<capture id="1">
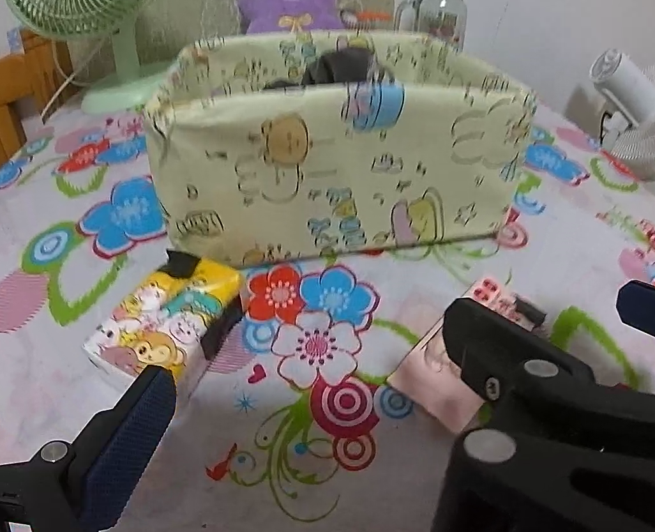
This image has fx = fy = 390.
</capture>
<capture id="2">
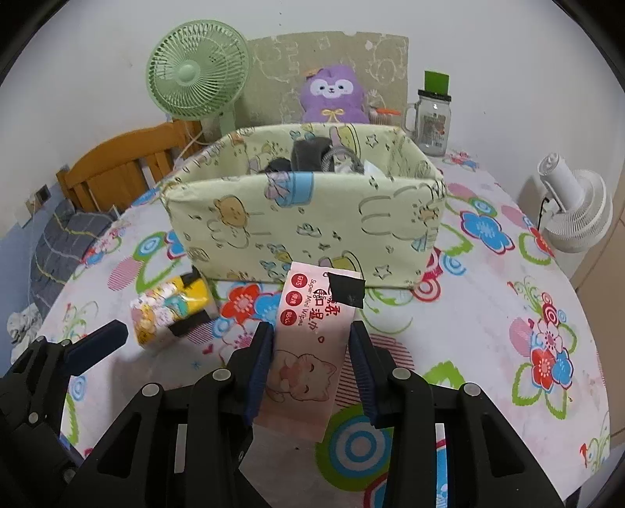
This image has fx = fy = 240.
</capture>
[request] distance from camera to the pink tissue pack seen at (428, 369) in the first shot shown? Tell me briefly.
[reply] Approximately 16.1 centimetres.
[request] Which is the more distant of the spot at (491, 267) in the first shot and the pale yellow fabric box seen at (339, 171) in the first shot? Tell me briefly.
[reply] The spot at (491, 267) in the first shot is farther.
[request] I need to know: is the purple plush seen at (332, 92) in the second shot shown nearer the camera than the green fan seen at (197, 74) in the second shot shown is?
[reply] no
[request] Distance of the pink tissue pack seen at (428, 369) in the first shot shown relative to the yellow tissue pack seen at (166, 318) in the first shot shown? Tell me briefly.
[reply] It comes to 11.5 centimetres.
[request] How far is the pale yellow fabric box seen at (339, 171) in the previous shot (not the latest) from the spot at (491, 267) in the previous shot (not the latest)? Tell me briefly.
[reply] My estimate is 10.9 centimetres.
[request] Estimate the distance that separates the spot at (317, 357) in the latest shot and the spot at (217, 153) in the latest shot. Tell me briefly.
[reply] Around 20.8 centimetres.
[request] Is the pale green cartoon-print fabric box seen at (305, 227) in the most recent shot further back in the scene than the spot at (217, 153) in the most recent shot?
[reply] no
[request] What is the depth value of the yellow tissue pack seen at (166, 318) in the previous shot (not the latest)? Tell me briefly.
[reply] Maybe 15.9 centimetres.
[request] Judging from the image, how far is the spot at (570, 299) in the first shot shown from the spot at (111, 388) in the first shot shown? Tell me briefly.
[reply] It comes to 25.0 centimetres.
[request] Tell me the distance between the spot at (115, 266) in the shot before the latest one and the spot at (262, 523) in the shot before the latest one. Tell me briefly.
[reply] About 17.2 centimetres apart.
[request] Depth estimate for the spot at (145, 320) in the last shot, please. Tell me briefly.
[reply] 15.3 centimetres, roughly.
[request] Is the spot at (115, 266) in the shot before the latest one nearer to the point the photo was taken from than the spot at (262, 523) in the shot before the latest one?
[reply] no
